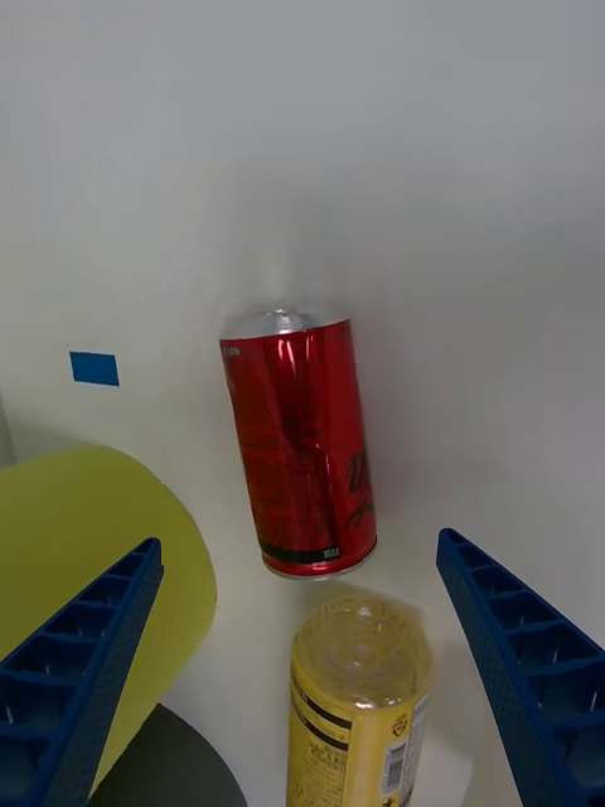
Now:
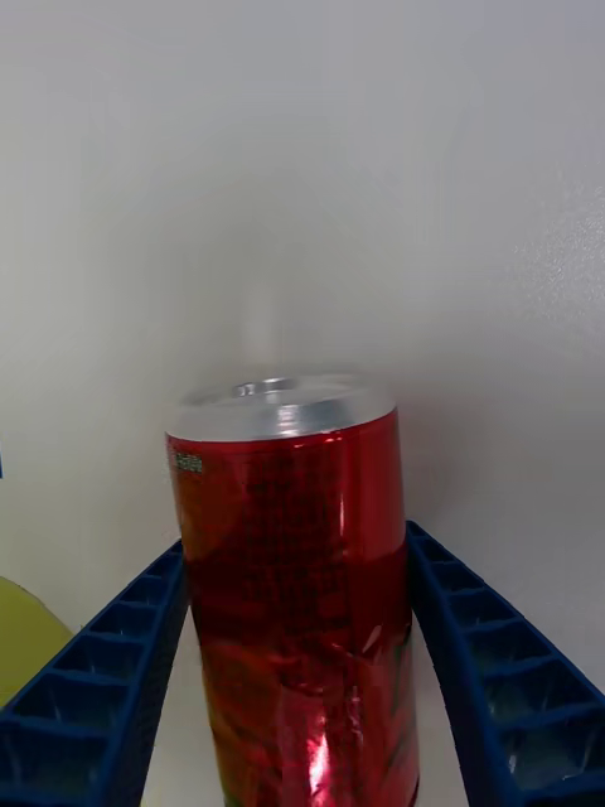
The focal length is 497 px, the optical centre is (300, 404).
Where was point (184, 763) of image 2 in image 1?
[243, 571]
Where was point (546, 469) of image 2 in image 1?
[445, 360]
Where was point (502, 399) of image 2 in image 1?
[416, 317]
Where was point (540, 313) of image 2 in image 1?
[434, 262]
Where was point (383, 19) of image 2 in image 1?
[332, 83]
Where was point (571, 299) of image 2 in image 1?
[452, 252]
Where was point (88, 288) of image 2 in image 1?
[168, 260]
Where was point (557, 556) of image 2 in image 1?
[456, 415]
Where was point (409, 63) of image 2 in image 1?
[349, 110]
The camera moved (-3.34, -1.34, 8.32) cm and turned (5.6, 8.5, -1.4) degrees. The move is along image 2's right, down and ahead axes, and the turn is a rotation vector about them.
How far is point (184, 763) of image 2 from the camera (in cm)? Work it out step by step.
In image 1: (243, 571)
Lens distortion: small
Corrected for the turn = (243, 571) rotated by (-5.6, -8.5, 1.4) degrees = (157, 631)
Shift in y = 631 - 763 = -132 px
Pixels from centre = 631 - 404 = 227 px
Depth = (focal length · move down - pixels from centre · move ahead) / shift = (497 · (-1.34) - 227 · 8.32) / (-132) = (-665.98 - 1888.64) / (-132) = -2554.62 / (-132) = 19.4 cm
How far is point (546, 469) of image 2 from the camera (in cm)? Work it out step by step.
In image 1: (445, 360)
Lens distortion: small
Corrected for the turn = (445, 360) rotated by (-5.6, -8.5, 1.4) degrees = (368, 412)
Shift in x = 368 - 546 = -178 px
Pixels from centre = 368 - 300 = 68 px
Depth = (focal length · move right - pixels from centre · move ahead) / shift = (497 · (-3.34) - 68 · 8.32) / (-178) = (-1659.98 - 565.76) / (-178) = -2225.74 / (-178) = 12.5 cm
